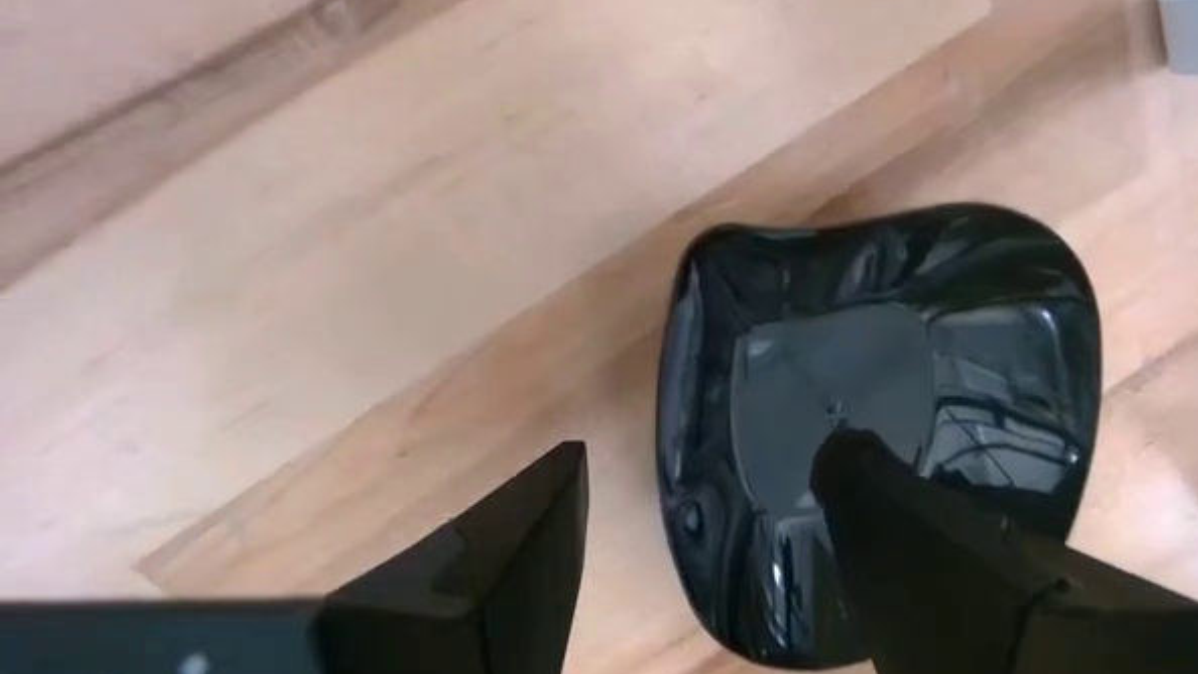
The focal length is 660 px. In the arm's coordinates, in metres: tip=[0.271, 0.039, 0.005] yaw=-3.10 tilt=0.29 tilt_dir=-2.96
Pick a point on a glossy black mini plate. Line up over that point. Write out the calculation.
Glossy black mini plate: at (898, 325)
Spot straight below the gripper: (711, 476)
Offset right in the image ≈ 0.025 m
Offset up in the image ≈ 0.027 m
Image right, in the arm's axes = (cos(yaw), sin(yaw)) = (cos(-3.10), sin(-3.10)) = (-0.999, -0.042)
Image up, in the arm's axes = (-sin(yaw), cos(yaw)) = (0.042, -0.999)
Move = offset right * image right + offset up * image up = 0.025 * (-0.999, -0.042) + 0.027 * (0.042, -0.999) = (-0.024, -0.028) m
New position = tip + move = (0.271, 0.039) + (-0.024, -0.028) = (0.247, 0.011) m
Length of the move = sqrt((-0.024)^2 + (-0.028)^2) = 0.037 m
Already lined up (within 0.02 m)? 0.037 >= 0.02, so no
